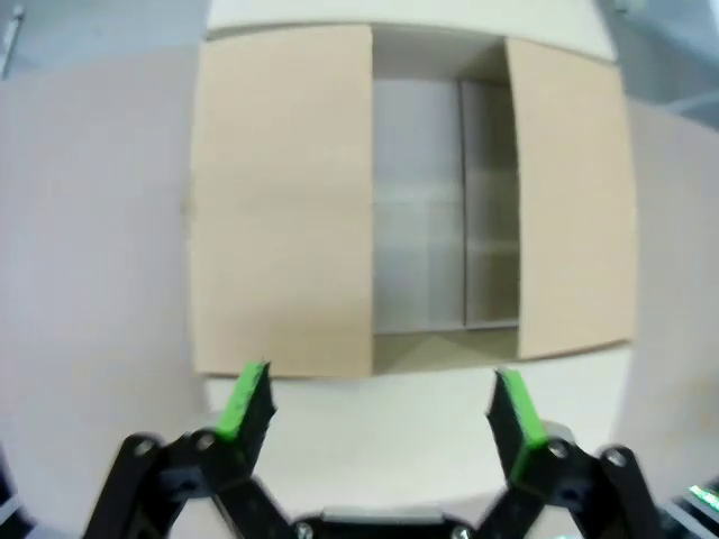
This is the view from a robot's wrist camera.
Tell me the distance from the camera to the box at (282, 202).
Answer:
0.260 m
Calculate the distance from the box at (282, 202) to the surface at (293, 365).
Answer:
0.108 m
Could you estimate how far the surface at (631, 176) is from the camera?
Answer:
0.285 m
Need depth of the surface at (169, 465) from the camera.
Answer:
0.088 m
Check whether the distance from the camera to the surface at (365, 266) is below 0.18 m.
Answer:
no
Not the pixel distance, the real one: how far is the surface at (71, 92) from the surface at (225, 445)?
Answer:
0.440 m
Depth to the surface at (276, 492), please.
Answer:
0.276 m
